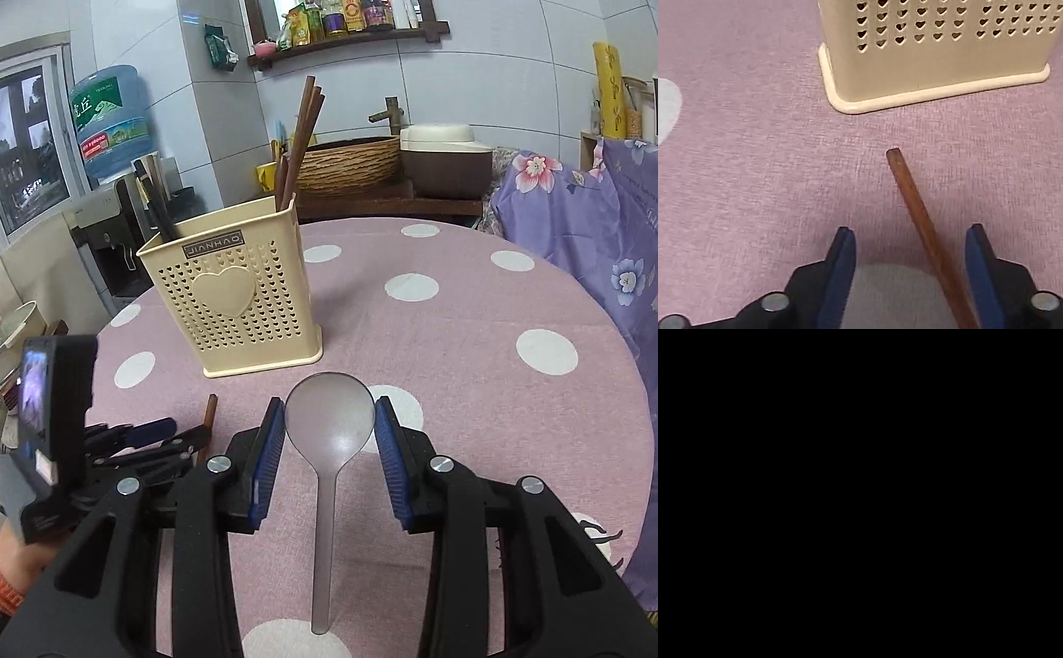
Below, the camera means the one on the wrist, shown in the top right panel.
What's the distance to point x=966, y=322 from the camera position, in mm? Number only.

119

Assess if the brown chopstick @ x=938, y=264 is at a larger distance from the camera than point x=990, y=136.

No.

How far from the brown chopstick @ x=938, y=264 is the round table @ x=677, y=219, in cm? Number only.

11.6

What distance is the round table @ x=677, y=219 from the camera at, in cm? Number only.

14.9

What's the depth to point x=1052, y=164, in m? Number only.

0.156

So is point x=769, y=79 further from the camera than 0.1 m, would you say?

Yes.

